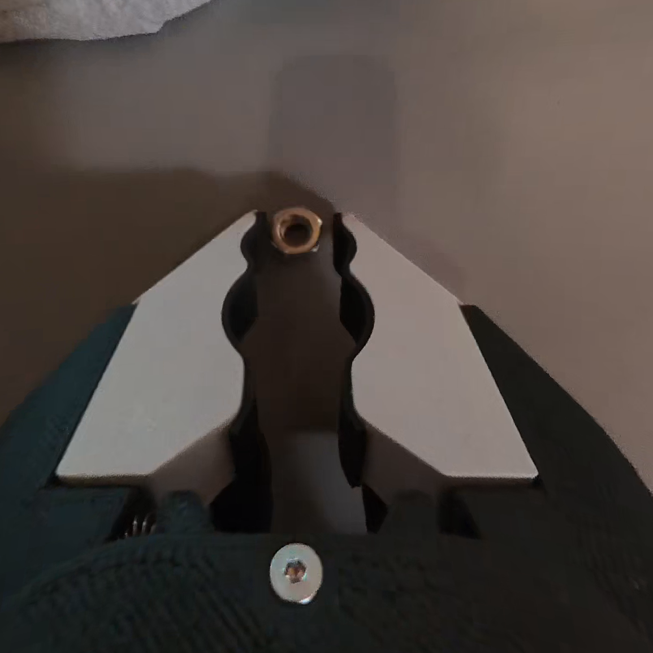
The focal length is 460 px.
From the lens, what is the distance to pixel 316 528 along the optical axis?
0.142 meters

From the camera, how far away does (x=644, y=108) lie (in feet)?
0.530

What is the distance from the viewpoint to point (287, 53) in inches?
6.43

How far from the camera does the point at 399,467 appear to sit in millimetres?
72

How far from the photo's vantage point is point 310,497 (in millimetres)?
143

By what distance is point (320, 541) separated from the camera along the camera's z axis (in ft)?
0.189

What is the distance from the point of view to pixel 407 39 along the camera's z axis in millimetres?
165

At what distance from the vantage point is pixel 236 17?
0.166m

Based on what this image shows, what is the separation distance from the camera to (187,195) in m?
0.155
